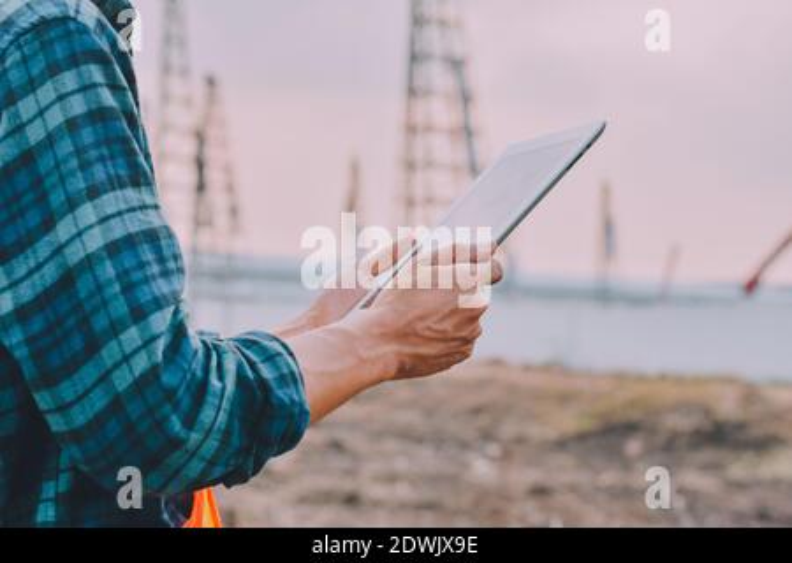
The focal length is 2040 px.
How long is the white tablet seen at (511, 189) at its longest point? Roughly is fine.
Answer: approximately 0.2m
